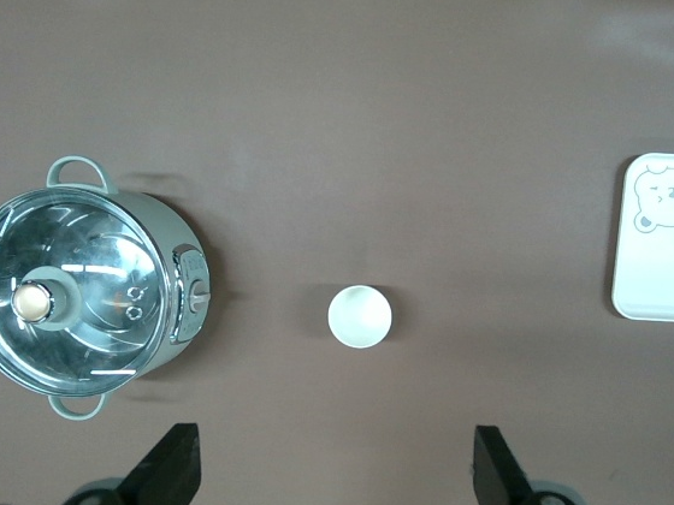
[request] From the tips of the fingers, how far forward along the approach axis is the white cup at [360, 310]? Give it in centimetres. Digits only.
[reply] 40.7
